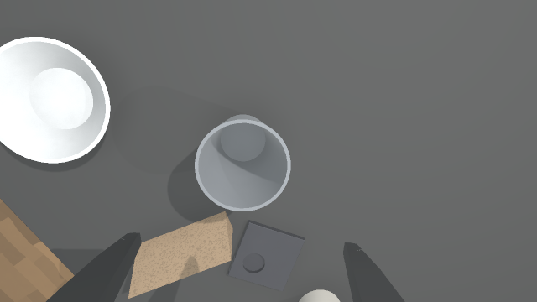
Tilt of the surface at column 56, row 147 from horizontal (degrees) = 53°
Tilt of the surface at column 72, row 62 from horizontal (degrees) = 53°
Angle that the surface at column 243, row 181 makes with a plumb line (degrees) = 6°
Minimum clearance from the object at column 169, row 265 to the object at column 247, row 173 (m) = 0.064 m
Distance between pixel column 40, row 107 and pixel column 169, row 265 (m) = 0.220 m
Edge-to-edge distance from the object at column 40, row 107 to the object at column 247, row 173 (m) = 0.104 m
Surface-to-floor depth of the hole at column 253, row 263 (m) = 0.005 m
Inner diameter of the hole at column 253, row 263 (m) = 0.028 m
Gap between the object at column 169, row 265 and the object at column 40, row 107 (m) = 0.134 m
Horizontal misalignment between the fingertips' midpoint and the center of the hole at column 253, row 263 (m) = 0.175 m
